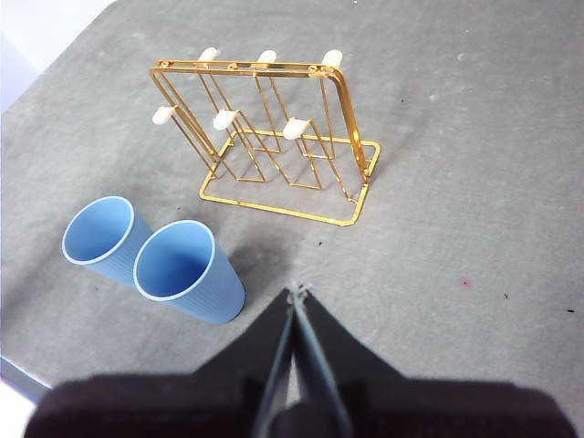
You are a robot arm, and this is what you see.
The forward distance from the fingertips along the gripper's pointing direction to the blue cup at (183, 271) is 29.4 cm.
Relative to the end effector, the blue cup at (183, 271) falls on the left.
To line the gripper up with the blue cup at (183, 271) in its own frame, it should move 12.6 cm left and 14.6 cm down.
